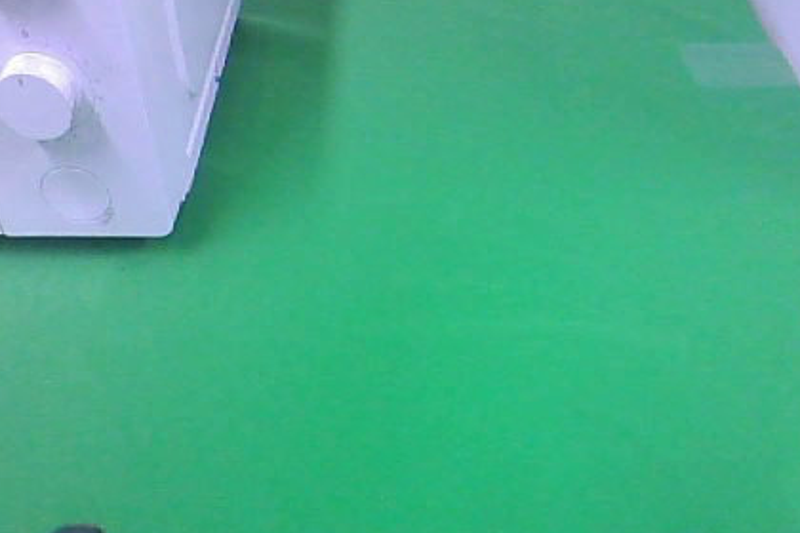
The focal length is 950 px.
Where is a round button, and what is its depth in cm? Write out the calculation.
Location: (35, 90)
Edges: (36, 54), (36, 139)
Apparent size = 139 - 54 = 85 px
Physical size: about 3.8 cm
Distance from the camera = focal length * physical size / apparent size = 950 * 3.8 / 85 = 42.5 cm
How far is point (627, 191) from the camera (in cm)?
54.5
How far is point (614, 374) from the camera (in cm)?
45.0
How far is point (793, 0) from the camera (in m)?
0.660
